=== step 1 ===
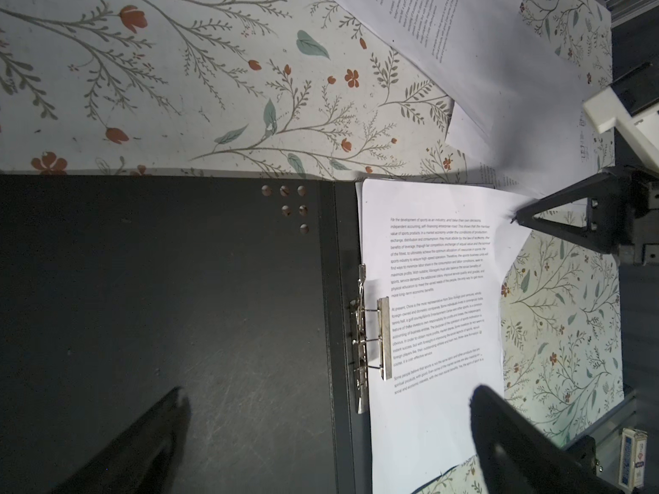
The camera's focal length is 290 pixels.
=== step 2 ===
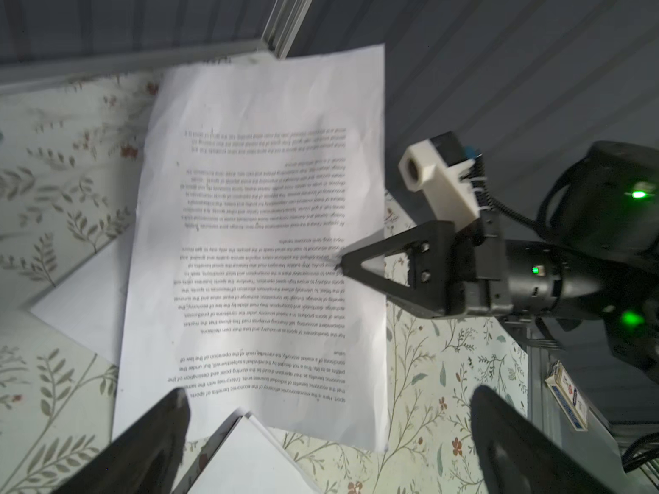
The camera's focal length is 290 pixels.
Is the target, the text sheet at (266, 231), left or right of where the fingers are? left
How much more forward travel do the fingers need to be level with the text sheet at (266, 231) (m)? approximately 0.160 metres
